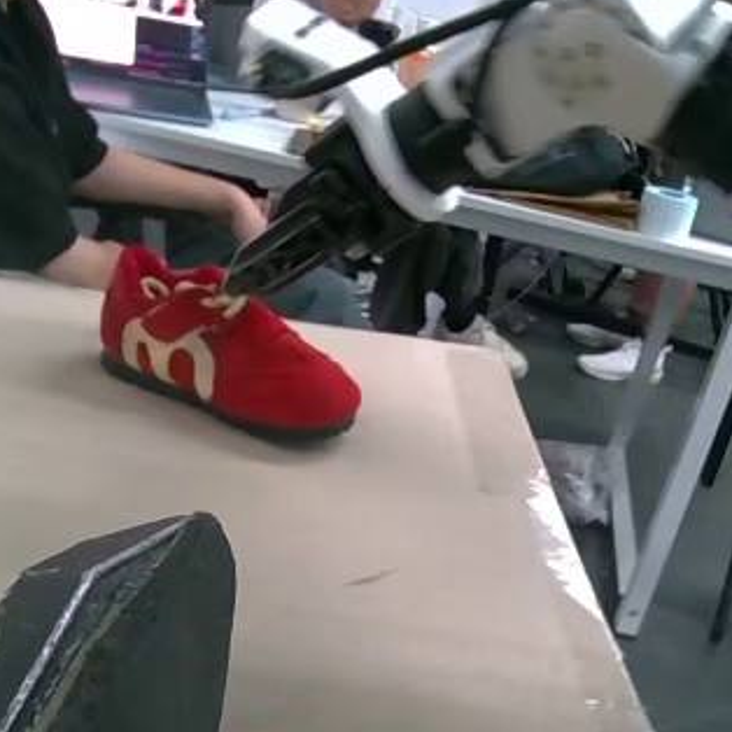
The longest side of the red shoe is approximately 15cm.
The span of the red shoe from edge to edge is 6cm.
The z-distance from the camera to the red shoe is 48cm.
